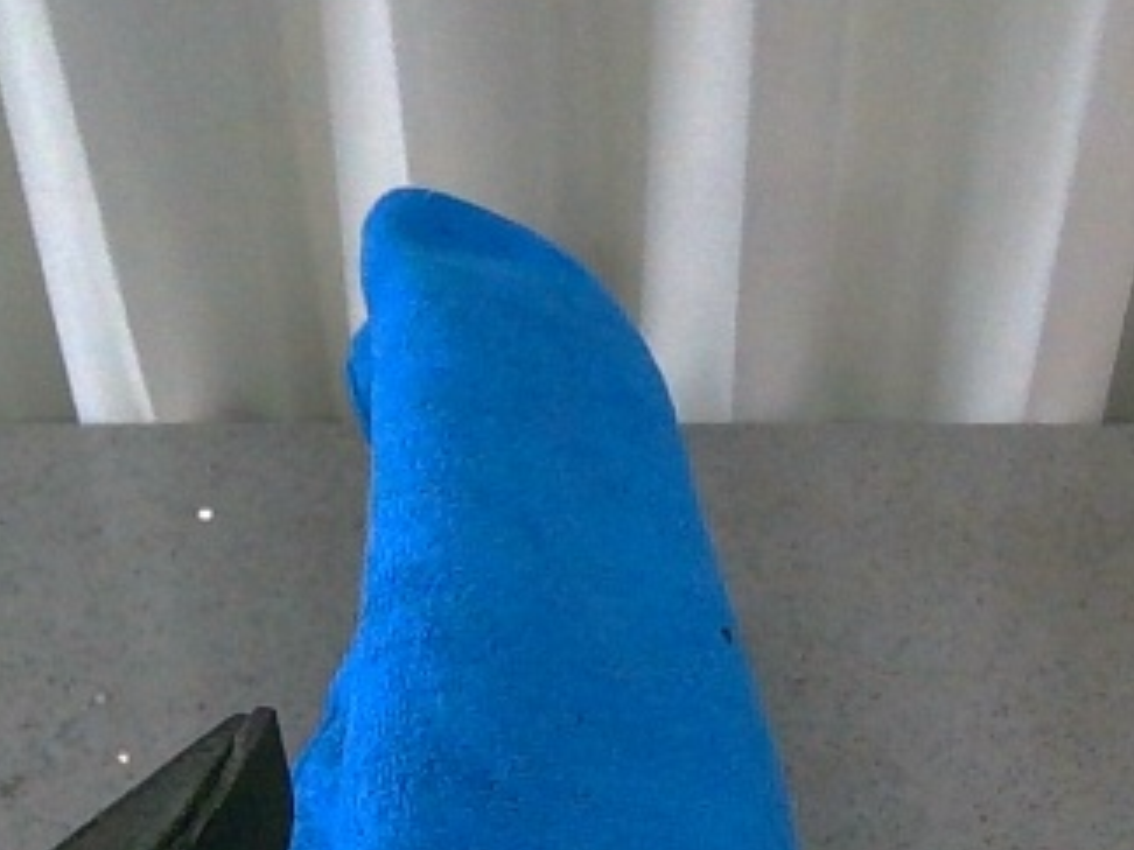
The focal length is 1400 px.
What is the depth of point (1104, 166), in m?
0.645
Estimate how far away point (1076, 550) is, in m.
0.639
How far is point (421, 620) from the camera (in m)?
0.345
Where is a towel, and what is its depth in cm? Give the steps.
Location: (544, 739)
Edge pixels: (328, 702), (781, 772)
Span in the image = √((781 − 328)² + (772 − 702)²) = 458 px
Real span ≈ 11.1 cm
Distance from the camera = focal length × real span ÷ span in the image = 1400 × 11.1 ÷ 458 = 33.9 cm
